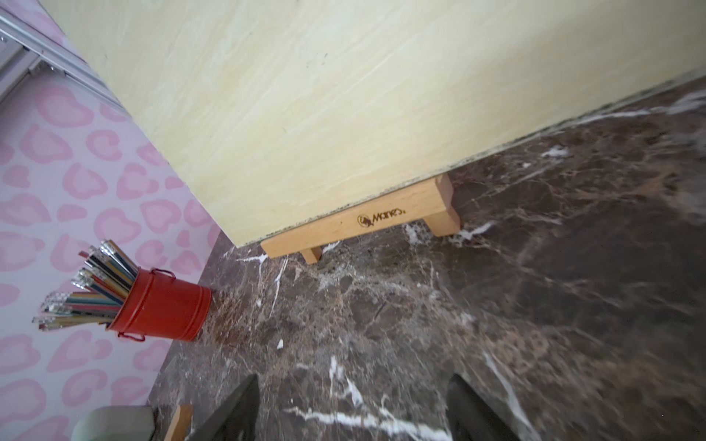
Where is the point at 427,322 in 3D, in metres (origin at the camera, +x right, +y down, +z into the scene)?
(0.054, 0.066, 0.174)

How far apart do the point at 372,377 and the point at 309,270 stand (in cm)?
13.5

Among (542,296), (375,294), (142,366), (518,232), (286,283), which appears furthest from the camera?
(142,366)

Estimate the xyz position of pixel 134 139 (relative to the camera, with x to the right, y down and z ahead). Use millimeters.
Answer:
(-461, -162, 526)

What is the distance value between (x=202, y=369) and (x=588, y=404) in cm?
43.2

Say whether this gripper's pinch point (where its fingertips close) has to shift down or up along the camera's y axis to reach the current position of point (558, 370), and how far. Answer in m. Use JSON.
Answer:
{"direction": "down", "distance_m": 0.018}

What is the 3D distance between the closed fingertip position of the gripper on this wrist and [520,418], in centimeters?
9.8

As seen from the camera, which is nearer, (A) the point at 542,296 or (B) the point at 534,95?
(B) the point at 534,95

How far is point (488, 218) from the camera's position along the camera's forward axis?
0.174m

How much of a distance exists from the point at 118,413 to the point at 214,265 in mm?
244

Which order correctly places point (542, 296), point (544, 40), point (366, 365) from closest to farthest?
point (544, 40), point (542, 296), point (366, 365)

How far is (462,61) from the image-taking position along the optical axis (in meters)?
0.120

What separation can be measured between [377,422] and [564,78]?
0.210 m

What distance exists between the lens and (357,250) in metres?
0.248

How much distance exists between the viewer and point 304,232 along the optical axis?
0.707 feet

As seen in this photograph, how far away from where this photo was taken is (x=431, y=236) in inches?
7.85

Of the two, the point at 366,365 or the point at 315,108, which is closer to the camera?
the point at 315,108

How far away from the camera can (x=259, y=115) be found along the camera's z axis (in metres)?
0.190

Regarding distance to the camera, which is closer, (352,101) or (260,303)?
(352,101)

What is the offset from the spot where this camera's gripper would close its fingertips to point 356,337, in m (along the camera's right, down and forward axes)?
(0.004, 0.041, 0.113)

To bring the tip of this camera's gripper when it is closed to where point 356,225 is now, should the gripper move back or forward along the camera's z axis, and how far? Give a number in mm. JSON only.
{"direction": "forward", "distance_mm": 87}

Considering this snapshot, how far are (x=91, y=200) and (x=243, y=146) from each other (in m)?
0.493

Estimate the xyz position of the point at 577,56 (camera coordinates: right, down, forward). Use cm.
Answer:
(9.5, -6.4, 10.3)

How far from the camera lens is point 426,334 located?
17.0 cm

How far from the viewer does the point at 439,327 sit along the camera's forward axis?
166 mm

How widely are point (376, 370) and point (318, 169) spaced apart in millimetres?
149

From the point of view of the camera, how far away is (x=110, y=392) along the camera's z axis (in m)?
0.491
